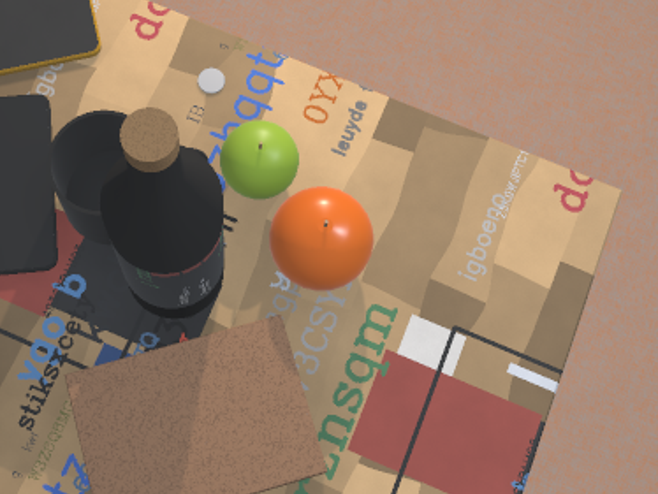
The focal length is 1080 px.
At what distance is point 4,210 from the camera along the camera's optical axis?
2.714 feet

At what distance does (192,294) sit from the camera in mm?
759

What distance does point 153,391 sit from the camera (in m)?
0.784

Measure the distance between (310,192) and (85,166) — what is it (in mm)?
188

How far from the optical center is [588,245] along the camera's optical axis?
2.862 ft

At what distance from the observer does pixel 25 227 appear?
825 mm

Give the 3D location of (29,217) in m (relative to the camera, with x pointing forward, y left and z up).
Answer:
(0.827, 0.234, 0.023)

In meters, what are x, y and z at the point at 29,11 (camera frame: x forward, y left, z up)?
(0.871, 0.249, 0.196)

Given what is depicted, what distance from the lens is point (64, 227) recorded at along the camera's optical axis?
83.6 cm

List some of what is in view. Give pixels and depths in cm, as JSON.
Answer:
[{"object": "phone", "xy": [6, 34], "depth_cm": 86.4}]

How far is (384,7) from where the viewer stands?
179.8cm

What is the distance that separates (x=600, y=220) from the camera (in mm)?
879
